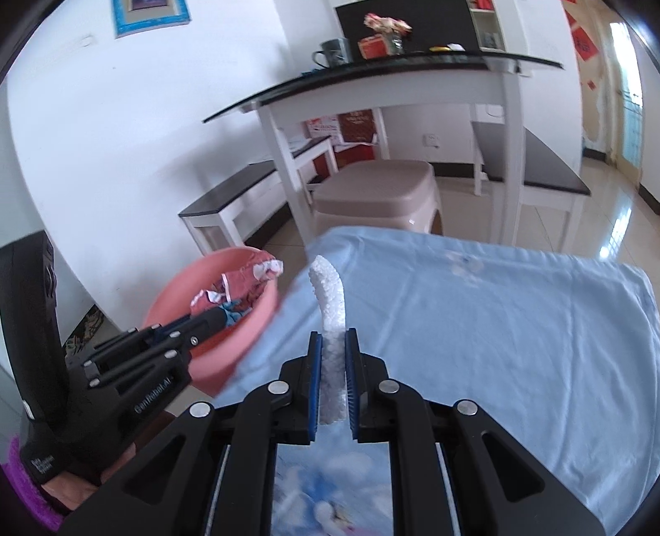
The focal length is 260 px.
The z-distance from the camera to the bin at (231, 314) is nineteen centimetres.
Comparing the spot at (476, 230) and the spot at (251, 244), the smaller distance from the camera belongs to the spot at (476, 230).
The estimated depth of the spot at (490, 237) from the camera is sixty-four centimetres.
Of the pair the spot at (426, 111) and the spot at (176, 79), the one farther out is the spot at (426, 111).
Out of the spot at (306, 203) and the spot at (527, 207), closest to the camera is the spot at (306, 203).
